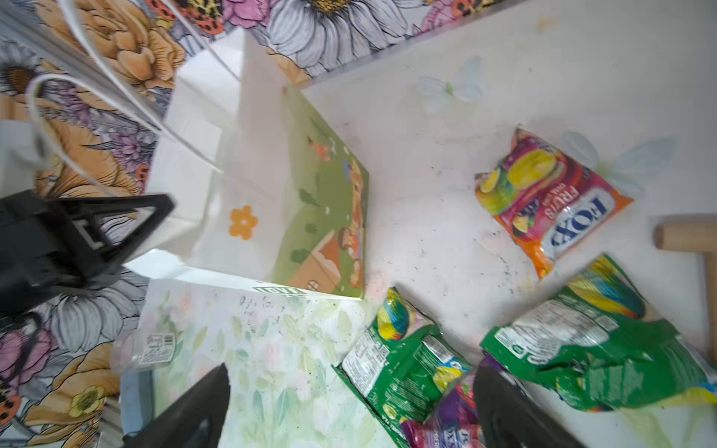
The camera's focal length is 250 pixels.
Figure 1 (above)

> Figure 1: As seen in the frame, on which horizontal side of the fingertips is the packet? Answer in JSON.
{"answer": "right"}
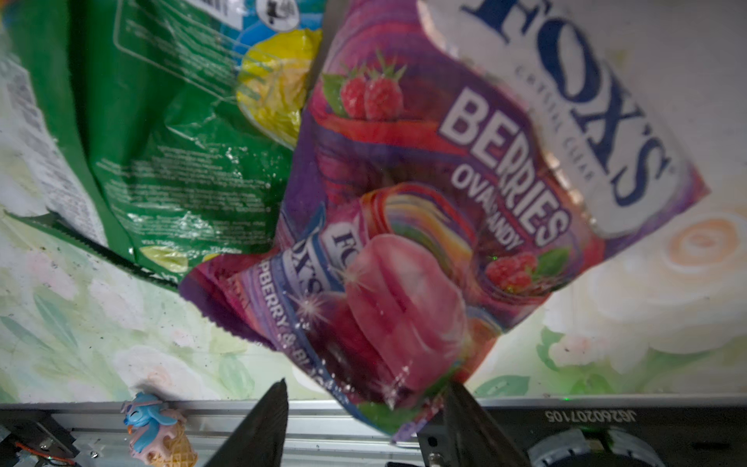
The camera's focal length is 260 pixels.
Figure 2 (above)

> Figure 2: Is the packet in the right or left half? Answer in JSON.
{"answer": "right"}
